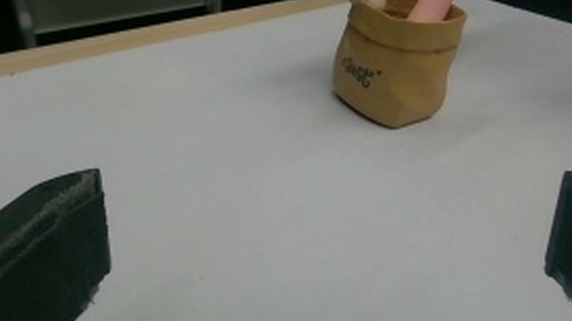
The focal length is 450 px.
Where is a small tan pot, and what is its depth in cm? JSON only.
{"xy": [396, 53], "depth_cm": 28.9}
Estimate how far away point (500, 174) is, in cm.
29.0
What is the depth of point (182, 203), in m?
0.243
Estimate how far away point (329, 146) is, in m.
0.300
